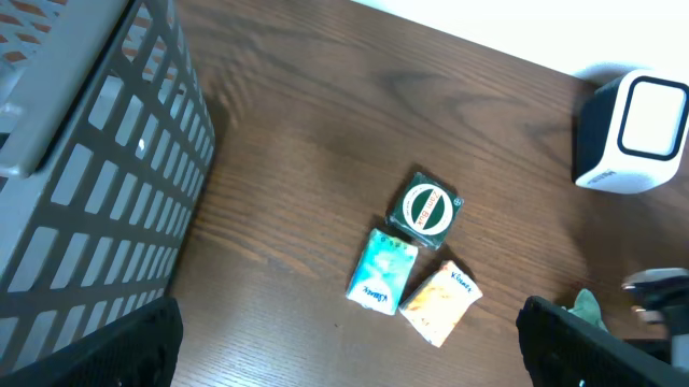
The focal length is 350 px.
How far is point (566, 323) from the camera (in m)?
0.08
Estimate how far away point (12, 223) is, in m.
0.12
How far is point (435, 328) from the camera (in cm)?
35.0
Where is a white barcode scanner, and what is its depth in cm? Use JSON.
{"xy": [632, 118], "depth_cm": 37.1}
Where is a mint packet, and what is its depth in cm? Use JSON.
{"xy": [389, 256], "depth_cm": 35.5}
